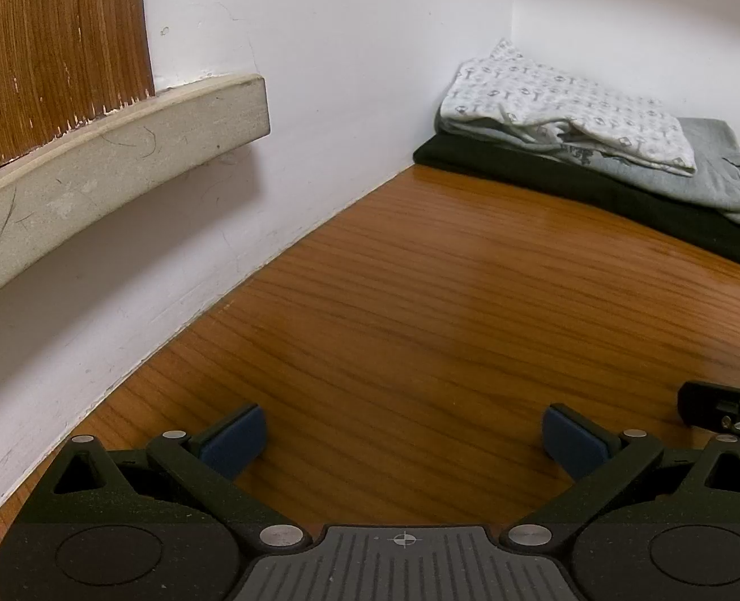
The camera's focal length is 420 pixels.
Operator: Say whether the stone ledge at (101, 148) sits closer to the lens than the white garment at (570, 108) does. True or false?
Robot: true
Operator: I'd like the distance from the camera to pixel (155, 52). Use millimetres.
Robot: roughly 149 millimetres
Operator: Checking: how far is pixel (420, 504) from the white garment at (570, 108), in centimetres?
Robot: roughly 37.0 centimetres
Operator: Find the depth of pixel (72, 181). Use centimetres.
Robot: roughly 11.4 centimetres
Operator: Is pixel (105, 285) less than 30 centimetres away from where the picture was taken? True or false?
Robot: true
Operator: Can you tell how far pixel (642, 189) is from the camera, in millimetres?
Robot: roughly 303 millimetres
